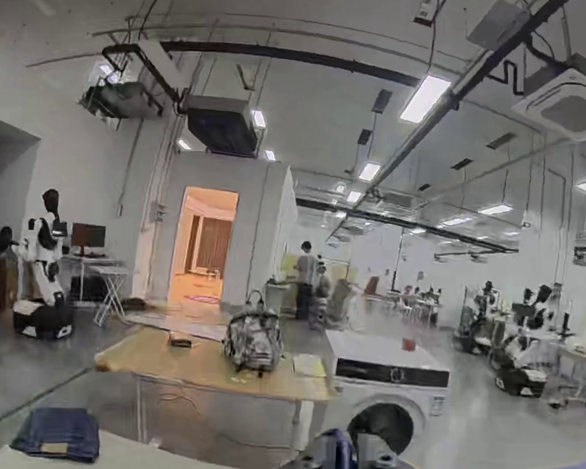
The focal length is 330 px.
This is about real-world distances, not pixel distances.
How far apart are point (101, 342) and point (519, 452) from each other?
4.34 metres

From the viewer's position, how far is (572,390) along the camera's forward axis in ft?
10.96

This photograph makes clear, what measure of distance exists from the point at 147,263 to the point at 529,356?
6.61 metres

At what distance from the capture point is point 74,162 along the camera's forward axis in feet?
14.96

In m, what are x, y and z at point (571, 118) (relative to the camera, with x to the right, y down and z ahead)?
(2.757, -1.375, 2.440)

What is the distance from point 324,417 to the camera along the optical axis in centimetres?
131.9

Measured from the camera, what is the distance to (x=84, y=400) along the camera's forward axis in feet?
6.24

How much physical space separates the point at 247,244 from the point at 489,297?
5.15 metres

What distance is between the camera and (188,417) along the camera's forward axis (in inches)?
81.13

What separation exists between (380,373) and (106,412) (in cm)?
189.6

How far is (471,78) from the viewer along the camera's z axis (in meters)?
3.15

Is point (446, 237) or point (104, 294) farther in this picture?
point (446, 237)

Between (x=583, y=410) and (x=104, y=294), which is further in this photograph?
(x=104, y=294)

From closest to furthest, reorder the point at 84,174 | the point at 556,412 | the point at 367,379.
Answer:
the point at 367,379 < the point at 556,412 < the point at 84,174

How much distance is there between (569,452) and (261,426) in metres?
2.75

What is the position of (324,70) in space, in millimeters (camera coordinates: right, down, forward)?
(545, -3497, 6470)

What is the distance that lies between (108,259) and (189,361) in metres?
4.75

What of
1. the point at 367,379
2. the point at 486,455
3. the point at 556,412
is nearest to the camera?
the point at 367,379

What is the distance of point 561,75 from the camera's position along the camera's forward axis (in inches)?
79.86

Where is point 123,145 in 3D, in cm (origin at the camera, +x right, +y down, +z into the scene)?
(-321.8, -177.1, 570.5)

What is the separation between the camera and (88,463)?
25.67 inches

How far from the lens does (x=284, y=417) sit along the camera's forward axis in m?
2.34
